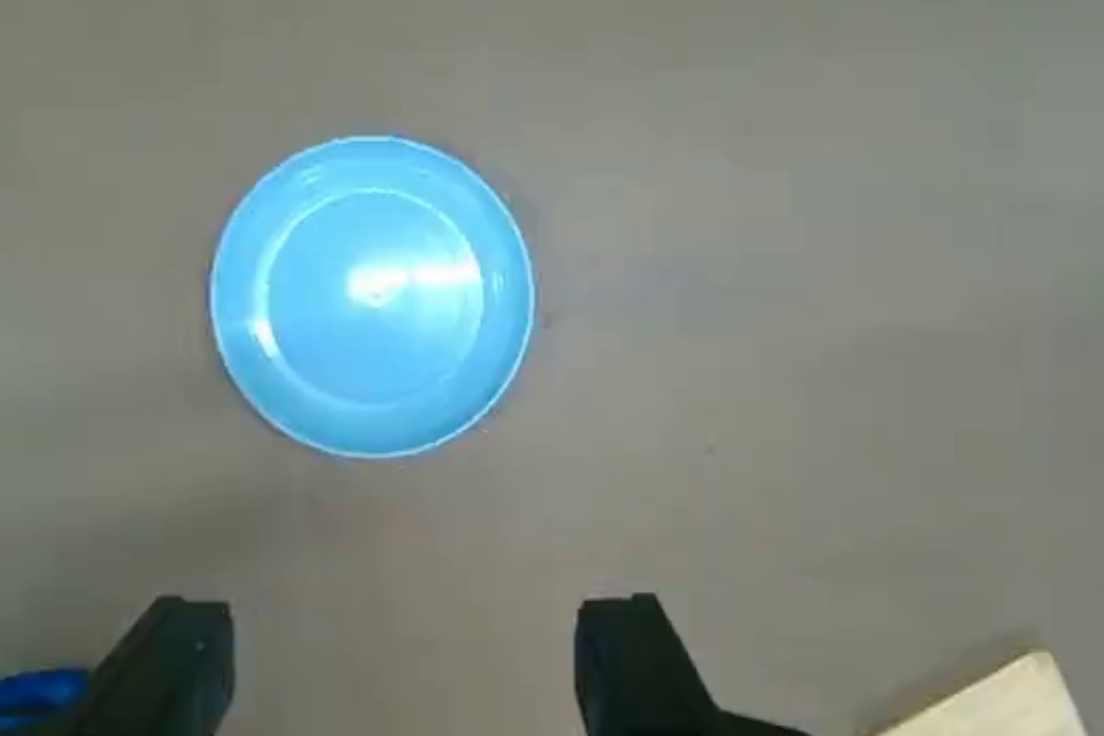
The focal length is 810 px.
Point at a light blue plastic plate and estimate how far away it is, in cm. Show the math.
Location: (375, 277)
Edges: (211, 297), (533, 297)
Size in the image = 533 - 211 = 322 px
Actual size ≈ 19.8 cm
Depth = focal length * actual size / size in the image = 810 * 19.8 / 322 = 49.8 cm
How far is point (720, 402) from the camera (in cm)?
54.5
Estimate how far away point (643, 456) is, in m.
0.542
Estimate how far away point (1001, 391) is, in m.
0.566
